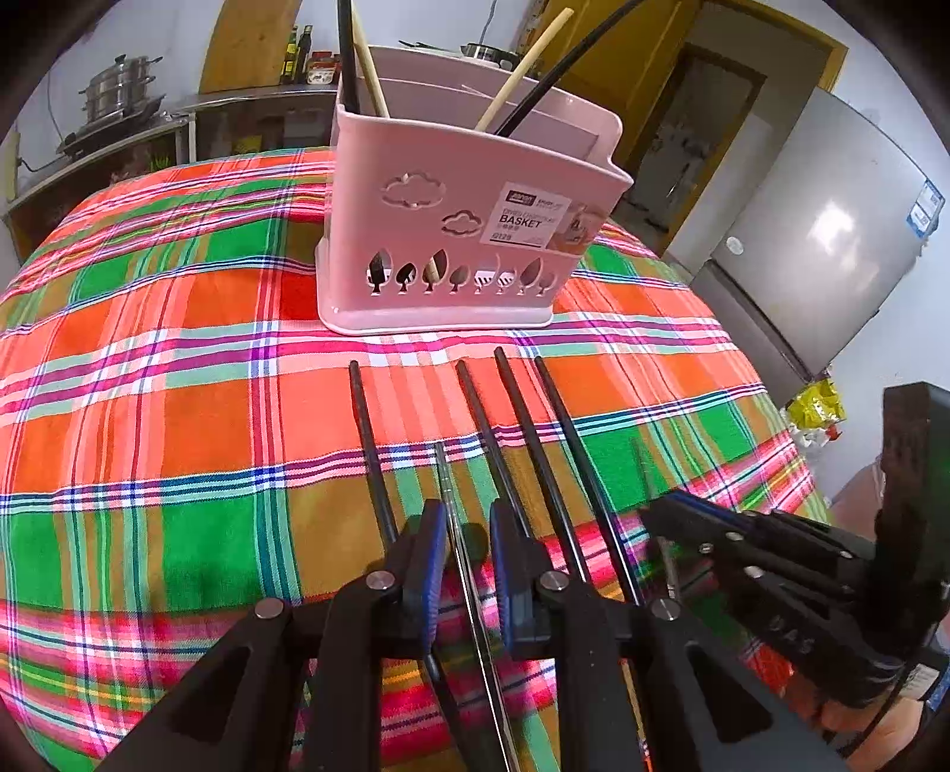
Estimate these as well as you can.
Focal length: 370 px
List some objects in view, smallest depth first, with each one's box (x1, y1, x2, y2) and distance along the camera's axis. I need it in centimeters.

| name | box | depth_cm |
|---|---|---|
| pink plastic basket | [316, 47, 632, 334] | 14.4 |
| black chopstick | [495, 347, 591, 583] | 14.8 |
| black chopstick | [456, 360, 534, 538] | 15.0 |
| black chopstick | [534, 356, 644, 606] | 16.0 |

